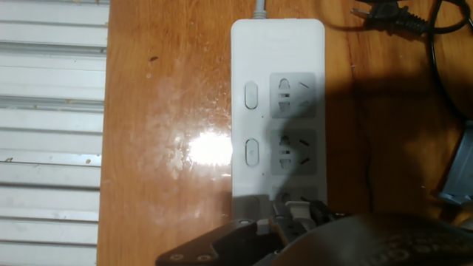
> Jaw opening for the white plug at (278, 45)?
6.8 cm
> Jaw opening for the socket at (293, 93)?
3.4 cm
